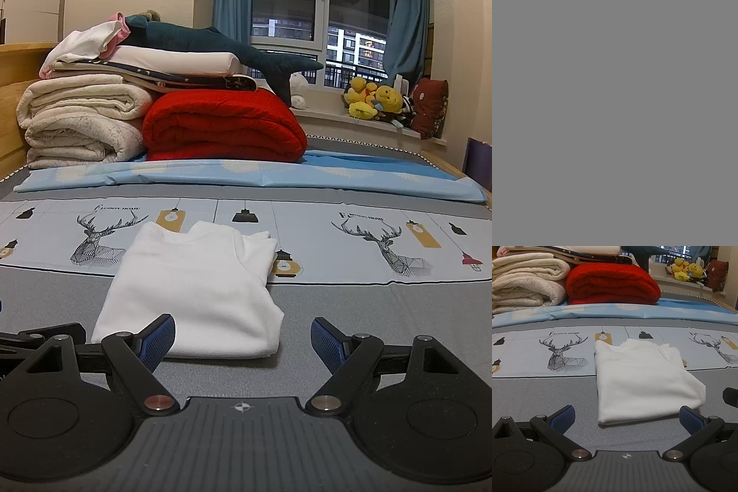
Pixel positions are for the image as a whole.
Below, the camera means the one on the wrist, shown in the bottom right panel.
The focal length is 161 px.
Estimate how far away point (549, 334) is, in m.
0.58
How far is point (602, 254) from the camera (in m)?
0.79
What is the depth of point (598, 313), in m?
0.76
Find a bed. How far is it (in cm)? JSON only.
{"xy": [513, 396], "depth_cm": 32.6}
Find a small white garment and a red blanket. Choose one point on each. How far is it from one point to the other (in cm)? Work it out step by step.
Small white garment: pixel (643, 379), depth ≈ 35.5 cm
Red blanket: pixel (613, 284), depth ≈ 82.9 cm
Gap in the image plane ≈ 51.8 cm
Depth gap = 82.9 − 35.5 = 47.4 cm
Straight-line distance = √(gap in the image plane² + depth gap²) = √(51.8² + 47.4²) = 70.2 cm
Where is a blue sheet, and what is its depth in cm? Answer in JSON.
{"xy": [610, 312], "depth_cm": 77.5}
